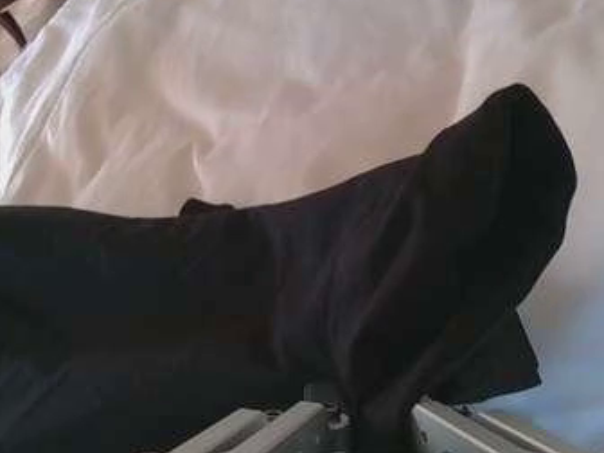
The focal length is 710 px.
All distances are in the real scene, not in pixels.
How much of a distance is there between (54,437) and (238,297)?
0.091 m

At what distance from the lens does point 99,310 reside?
309 mm

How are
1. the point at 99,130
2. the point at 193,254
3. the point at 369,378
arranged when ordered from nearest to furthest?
the point at 369,378 < the point at 193,254 < the point at 99,130

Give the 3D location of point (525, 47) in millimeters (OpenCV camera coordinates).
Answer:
(107, -86, 335)

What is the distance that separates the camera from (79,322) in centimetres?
31.4

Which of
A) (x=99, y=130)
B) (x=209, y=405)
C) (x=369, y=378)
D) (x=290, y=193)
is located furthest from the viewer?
(x=99, y=130)

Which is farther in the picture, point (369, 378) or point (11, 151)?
point (11, 151)

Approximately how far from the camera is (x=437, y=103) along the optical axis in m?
0.357

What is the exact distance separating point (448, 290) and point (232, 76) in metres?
0.350

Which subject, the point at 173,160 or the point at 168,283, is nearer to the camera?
the point at 168,283

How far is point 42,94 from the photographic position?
2.349 feet

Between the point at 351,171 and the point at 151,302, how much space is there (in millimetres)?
122

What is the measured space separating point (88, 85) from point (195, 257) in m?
0.392

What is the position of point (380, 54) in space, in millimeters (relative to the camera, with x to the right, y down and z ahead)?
(47, -102, 419)

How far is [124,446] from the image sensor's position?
265mm

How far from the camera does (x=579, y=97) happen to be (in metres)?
0.283

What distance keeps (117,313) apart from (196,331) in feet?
0.148

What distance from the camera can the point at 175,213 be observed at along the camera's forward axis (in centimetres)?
42.0

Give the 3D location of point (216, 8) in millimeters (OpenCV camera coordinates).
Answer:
(-72, -186, 602)

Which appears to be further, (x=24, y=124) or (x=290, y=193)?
(x=24, y=124)

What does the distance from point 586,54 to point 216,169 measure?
22.0 cm

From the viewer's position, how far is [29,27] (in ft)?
13.279

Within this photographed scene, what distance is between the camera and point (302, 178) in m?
0.374
